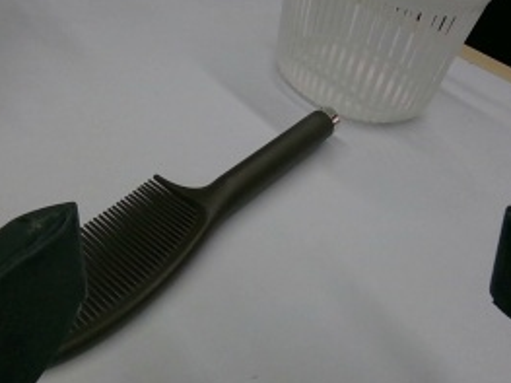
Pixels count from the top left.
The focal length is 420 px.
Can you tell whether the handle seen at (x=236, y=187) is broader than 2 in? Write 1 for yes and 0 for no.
0
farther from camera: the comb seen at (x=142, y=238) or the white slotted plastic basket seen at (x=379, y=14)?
The white slotted plastic basket.
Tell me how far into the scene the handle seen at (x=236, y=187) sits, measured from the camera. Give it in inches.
Approx. 8.4 in.
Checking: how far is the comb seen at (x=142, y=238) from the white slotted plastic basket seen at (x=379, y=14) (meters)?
Approx. 0.181 m.
